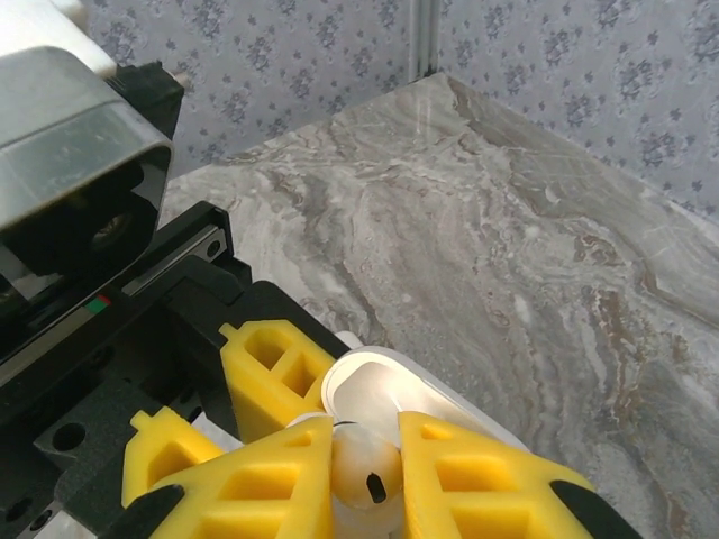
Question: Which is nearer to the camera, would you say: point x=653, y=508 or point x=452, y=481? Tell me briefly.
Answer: Point x=452, y=481, it seems.

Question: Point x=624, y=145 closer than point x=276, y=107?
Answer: Yep.

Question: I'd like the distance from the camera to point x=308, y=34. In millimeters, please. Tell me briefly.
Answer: 664 millimeters or so.

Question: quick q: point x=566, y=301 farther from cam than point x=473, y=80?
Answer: Nope.

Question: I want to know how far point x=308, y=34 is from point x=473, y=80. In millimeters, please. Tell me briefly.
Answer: My estimate is 282 millimeters.

